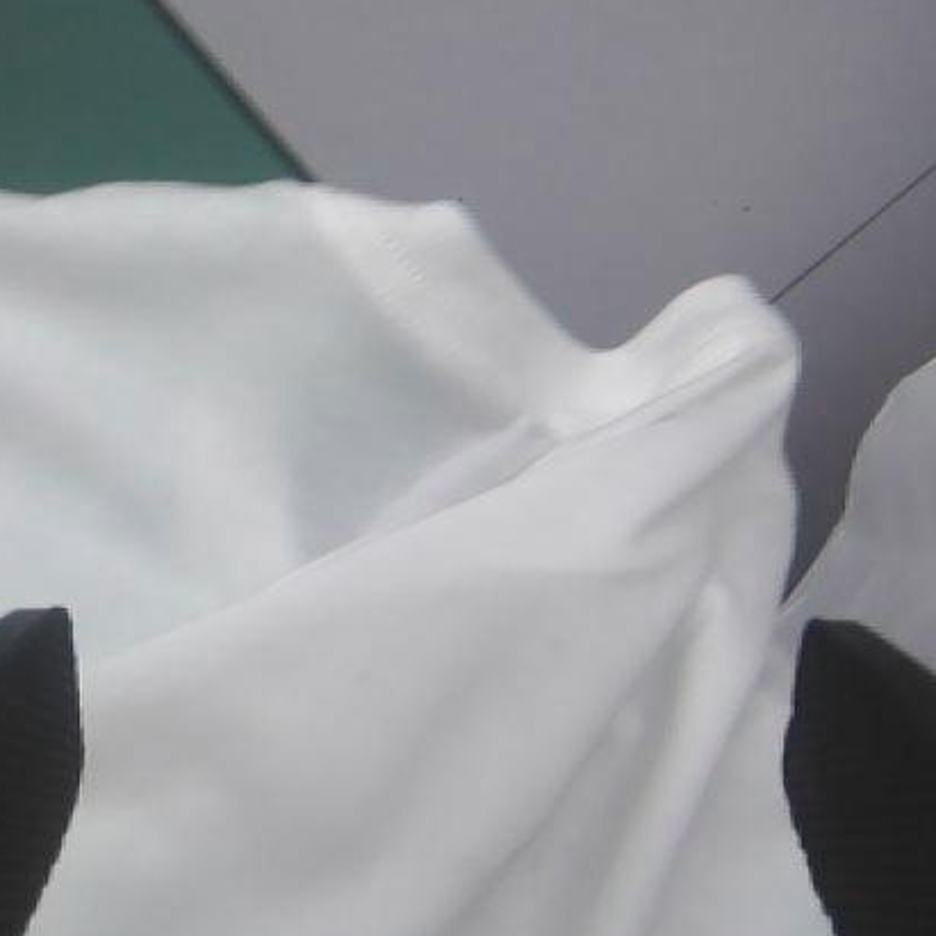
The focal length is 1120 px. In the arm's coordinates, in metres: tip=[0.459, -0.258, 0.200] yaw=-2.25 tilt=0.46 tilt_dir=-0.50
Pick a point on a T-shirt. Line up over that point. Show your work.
T-shirt: pixel (379, 586)
Spot straight below the gripper: (479, 593)
Offset right in the image: about -0.022 m
Offset up in the image: about 0.002 m
Image right, in the arm's axes = (cos(yaw), sin(yaw)) = (cos(-2.25), sin(-2.25)) = (-0.628, -0.778)
Image up, in the arm's axes = (-sin(yaw), cos(yaw)) = (0.778, -0.628)
Move = offset right * image right + offset up * image up = -0.022 * (-0.628, -0.778) + 0.002 * (0.778, -0.628) = (0.015, 0.016) m
Target = tip + move = (0.459, -0.258) + (0.015, 0.016) = (0.474, -0.242) m
Length of the move = sqrt(0.015^2 + 0.016^2) = 0.022 m
Lined up to begin with (within 0.02 m)? 0.022 >= 0.02, so no
